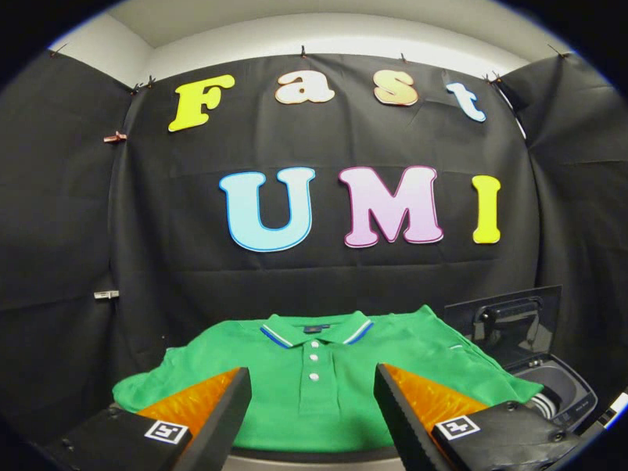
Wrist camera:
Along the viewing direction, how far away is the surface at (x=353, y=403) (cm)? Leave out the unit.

15.6

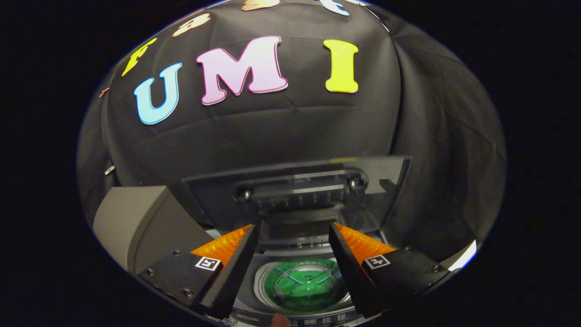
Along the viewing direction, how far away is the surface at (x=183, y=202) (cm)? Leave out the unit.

68.8

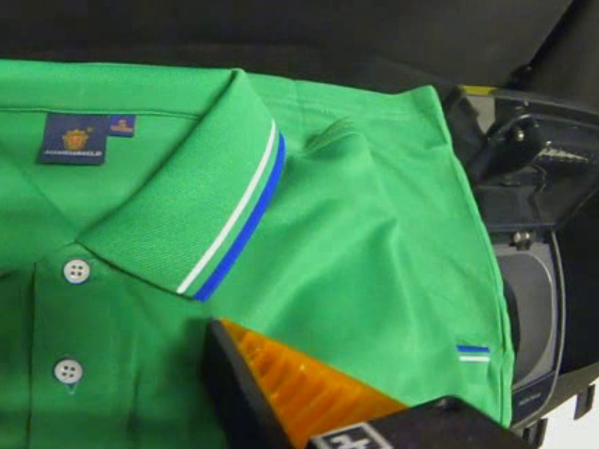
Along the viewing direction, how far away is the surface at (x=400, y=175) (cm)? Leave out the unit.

24.7

